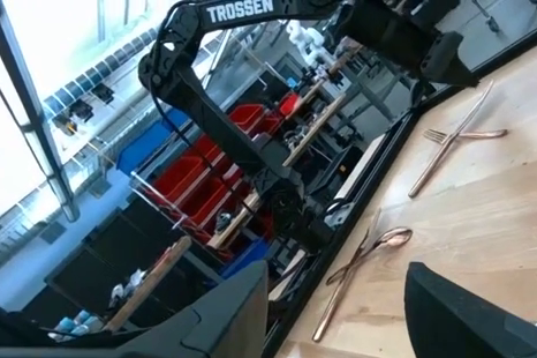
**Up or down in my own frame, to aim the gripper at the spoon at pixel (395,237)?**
The gripper should go down.

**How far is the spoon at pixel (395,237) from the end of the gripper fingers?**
About 39.9 centimeters from the spoon at pixel (395,237).

